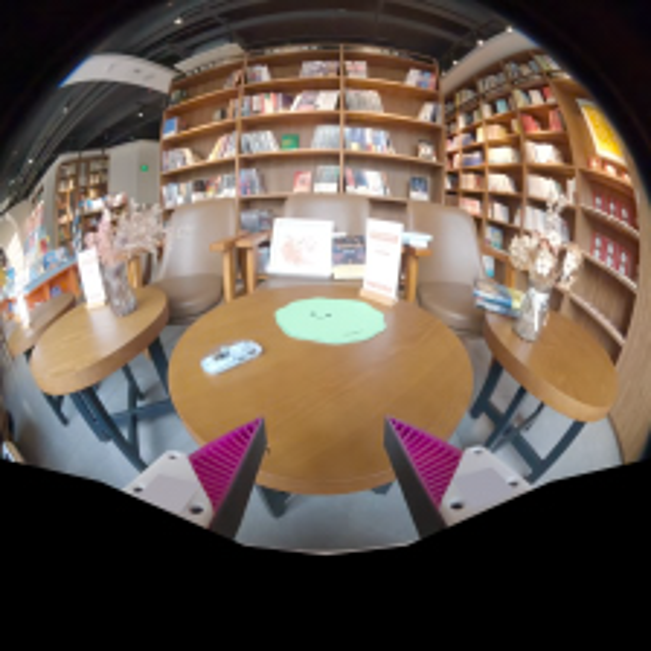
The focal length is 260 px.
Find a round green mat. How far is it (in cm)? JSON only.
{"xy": [329, 321], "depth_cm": 57.7}
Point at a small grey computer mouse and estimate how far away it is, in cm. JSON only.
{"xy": [231, 356], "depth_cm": 41.9}
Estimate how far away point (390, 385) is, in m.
0.393
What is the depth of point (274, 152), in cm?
170.1
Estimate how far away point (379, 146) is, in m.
1.663
